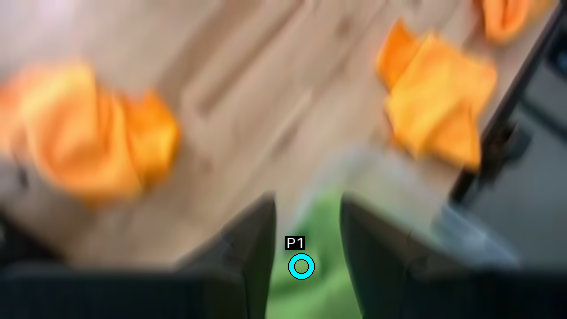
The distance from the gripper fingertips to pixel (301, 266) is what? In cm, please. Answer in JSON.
{"answer_cm": 23.7}
